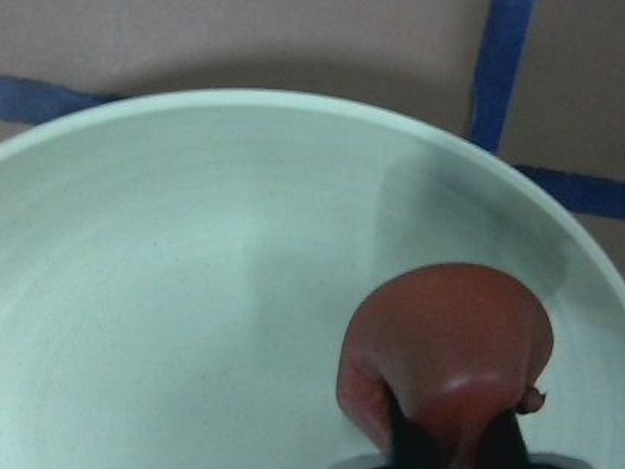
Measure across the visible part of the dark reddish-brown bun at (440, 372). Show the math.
Physical span ≈ 4.9 cm
Edge pixels: (372, 442), (526, 287)
Apparent span = √((526 − 372)² + (442 − 287)²) = 218 px
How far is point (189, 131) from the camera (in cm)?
14.2
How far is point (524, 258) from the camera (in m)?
0.163
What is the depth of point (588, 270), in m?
0.153
